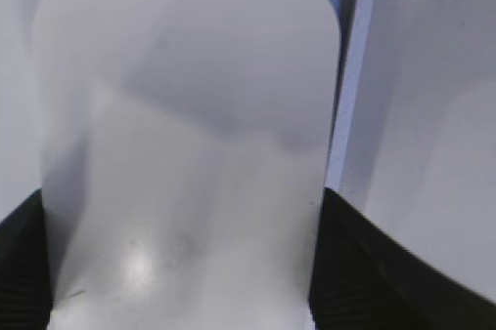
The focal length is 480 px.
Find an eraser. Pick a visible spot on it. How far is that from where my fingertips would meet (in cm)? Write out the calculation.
Where the fingertips would meet: at (180, 217), depth ≈ 12.1 cm
Eraser: at (183, 144), depth ≈ 10.3 cm
Ahead = object depth − fingertip depth = 10.3 − 12.1 = -1.8 cm
Right of the fingertips ≈ 0.1 cm
Down from the fingertips ≈ -1.9 cm
Straight-line distance = √(ahead² + right² + down²) = √((-1.8)² + 0.1² + (-1.9)²) = 2.6 cm
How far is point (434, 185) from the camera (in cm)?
14.9
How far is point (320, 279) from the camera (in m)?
0.105
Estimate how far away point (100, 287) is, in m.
0.112
